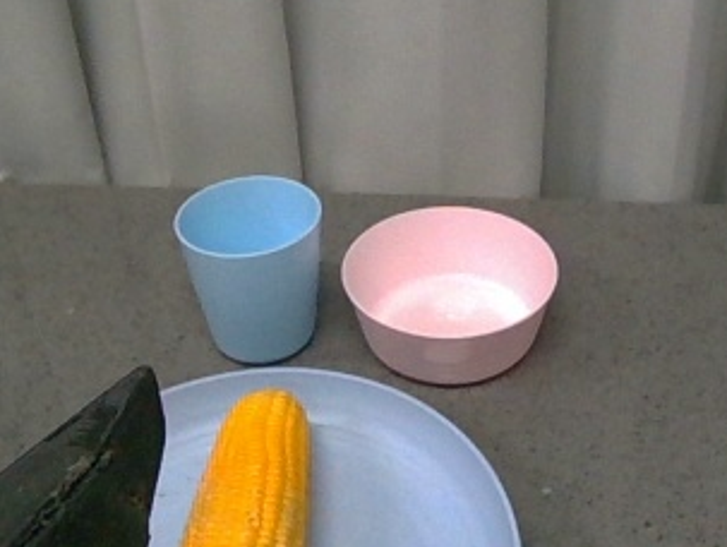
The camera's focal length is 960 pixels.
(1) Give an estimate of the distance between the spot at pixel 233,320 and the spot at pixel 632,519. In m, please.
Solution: ~0.226 m
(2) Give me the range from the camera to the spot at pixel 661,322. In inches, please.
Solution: The depth is 21.6 in.
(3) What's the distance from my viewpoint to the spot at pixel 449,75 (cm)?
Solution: Roughly 61.3 cm.
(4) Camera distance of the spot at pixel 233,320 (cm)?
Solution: 52.2 cm or so.
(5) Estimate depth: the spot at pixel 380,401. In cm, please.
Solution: The depth is 47.7 cm.
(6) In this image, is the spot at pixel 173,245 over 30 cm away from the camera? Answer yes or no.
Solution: yes
